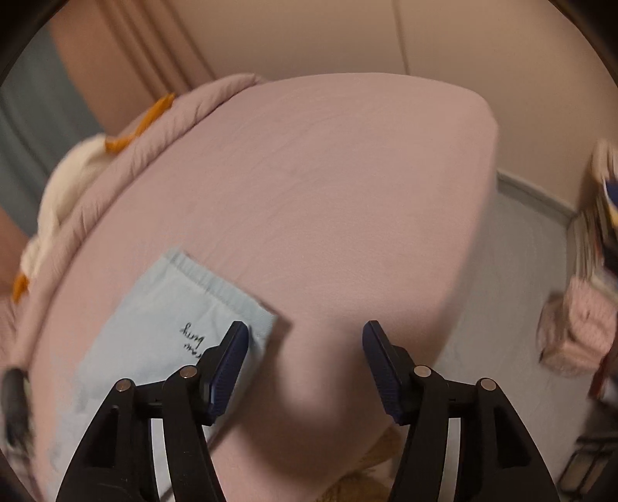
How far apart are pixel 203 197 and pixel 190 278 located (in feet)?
0.353

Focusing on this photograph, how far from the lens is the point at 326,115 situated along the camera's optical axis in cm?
25.7

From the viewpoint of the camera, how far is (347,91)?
0.293 m

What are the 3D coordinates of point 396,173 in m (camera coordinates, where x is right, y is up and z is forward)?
(0.069, 0.075, 0.174)

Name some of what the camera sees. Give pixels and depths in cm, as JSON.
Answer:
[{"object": "rolled pink quilt", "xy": [154, 131], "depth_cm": 46.5}, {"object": "hem", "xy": [201, 281], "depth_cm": 16.8}]

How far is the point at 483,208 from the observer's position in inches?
5.51

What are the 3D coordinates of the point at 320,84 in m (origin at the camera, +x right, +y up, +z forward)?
(0.018, 0.332, 0.345)

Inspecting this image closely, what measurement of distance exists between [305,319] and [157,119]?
2.593 feet

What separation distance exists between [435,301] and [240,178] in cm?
21.2

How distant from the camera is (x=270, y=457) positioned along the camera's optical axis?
9.4cm

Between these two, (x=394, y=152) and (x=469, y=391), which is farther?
(x=394, y=152)

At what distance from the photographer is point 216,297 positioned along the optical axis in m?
0.155

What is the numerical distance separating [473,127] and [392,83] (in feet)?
0.551

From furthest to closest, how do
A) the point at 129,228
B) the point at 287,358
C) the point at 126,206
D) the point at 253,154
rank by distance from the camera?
the point at 126,206, the point at 129,228, the point at 253,154, the point at 287,358

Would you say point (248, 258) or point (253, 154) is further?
point (253, 154)

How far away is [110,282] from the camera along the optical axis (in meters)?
0.231

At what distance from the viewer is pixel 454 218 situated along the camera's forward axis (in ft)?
0.454

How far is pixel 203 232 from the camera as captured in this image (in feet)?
0.654
